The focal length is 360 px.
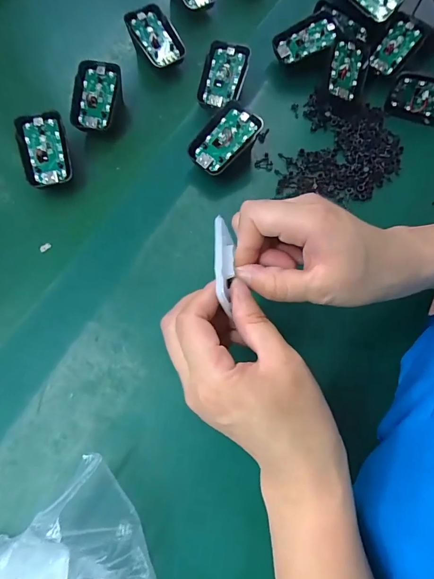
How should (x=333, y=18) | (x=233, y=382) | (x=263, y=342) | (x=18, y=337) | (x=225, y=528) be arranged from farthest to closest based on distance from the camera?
(x=333, y=18) → (x=18, y=337) → (x=225, y=528) → (x=263, y=342) → (x=233, y=382)

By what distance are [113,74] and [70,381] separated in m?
0.300

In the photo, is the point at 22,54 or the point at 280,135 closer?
the point at 280,135

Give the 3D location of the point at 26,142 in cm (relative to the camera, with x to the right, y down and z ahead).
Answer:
(-18.0, -13.9, 33.7)

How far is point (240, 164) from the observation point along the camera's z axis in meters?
0.365

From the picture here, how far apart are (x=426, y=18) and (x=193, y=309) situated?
455 mm

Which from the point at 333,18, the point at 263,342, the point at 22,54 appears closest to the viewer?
the point at 263,342

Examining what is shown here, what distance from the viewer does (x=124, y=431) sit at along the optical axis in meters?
0.272

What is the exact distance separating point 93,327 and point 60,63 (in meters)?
0.662

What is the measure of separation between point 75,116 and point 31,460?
0.312 meters

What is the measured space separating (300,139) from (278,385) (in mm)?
288

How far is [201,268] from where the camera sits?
1.048ft

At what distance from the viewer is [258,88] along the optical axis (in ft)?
1.296

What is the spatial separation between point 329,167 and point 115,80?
23.4cm

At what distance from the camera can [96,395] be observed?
0.277 m

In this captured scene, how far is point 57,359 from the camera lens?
0.935ft

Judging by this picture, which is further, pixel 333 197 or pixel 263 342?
pixel 333 197

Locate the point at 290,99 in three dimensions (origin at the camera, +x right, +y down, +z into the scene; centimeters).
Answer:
(7.9, -20.6, 38.8)

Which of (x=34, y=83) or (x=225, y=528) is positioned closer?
(x=225, y=528)

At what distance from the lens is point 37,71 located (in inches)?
27.76

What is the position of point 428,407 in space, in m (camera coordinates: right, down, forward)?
(0.114, 0.064, 0.193)

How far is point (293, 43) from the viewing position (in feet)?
1.285

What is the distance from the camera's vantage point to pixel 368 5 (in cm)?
38.8
